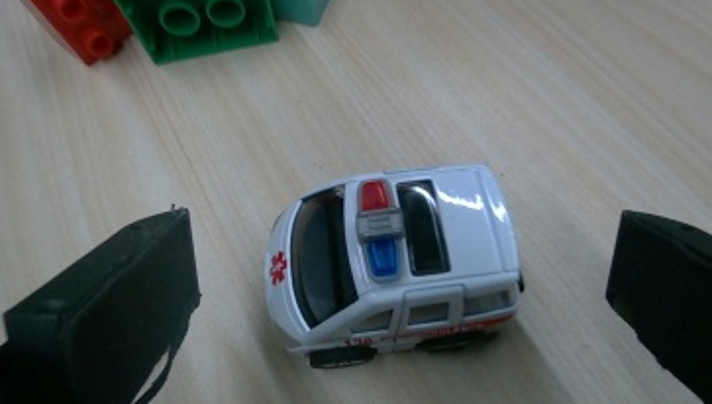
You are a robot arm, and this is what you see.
* **depth at the spot at (81, 201):** 138 mm
* **viewer distance to the spot at (226, 283):** 125 mm
* **camera proximity the spot at (634, 306) vs the spot at (136, 57):** The spot at (634, 306)
* **range to the spot at (259, 395):** 112 mm
* **depth reading for the spot at (542, 161):** 138 mm
* **measured distance the spot at (136, 57) to the spot at (259, 395):** 132 mm
